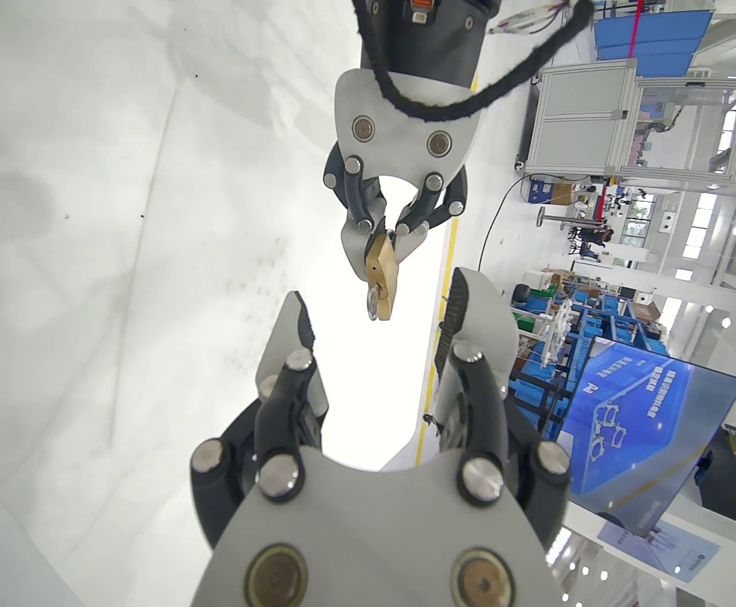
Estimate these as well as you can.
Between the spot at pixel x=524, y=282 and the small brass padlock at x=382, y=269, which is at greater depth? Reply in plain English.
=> The spot at pixel x=524, y=282, it's more distant.
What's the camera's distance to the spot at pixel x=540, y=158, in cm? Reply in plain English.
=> Maybe 272 cm.
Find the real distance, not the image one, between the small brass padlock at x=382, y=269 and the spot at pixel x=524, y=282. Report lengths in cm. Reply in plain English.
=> Roughly 479 cm.
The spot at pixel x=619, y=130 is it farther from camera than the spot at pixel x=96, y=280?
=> yes
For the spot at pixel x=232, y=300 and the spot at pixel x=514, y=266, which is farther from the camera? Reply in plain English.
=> The spot at pixel x=514, y=266.
